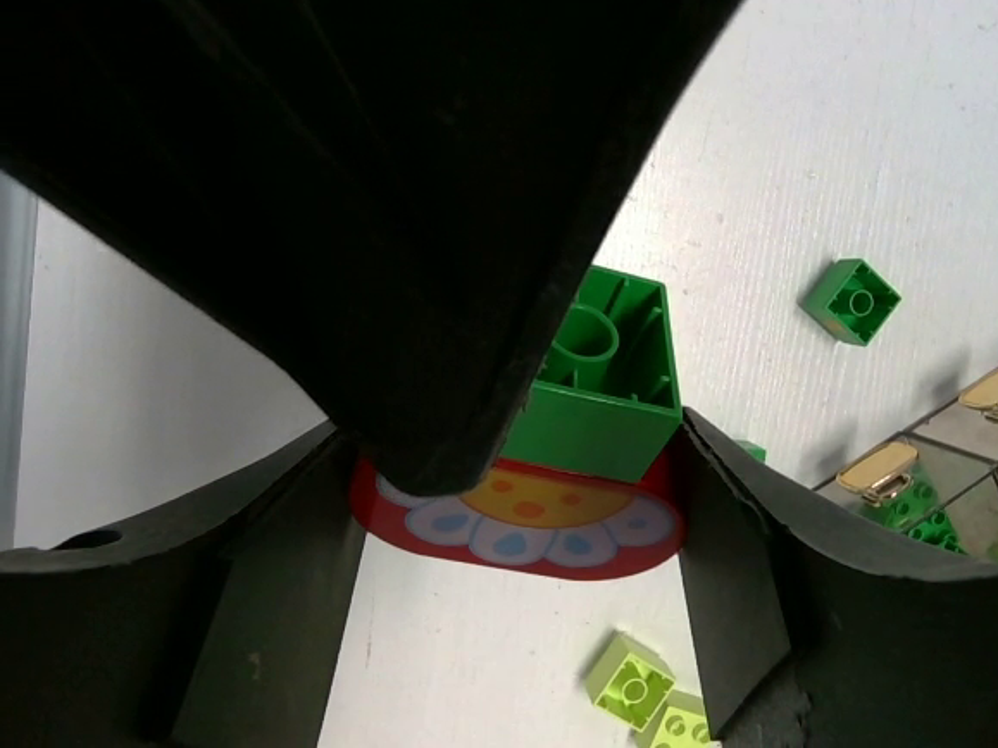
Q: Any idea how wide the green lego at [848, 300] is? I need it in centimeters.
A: Best guess: 4 cm.
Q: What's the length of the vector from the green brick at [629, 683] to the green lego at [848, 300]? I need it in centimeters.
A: roughly 22 cm
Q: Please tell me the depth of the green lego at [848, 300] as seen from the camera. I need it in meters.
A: Somewhere near 0.33 m.
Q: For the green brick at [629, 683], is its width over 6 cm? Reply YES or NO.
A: NO
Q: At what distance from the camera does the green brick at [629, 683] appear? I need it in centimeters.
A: That's 33 cm.
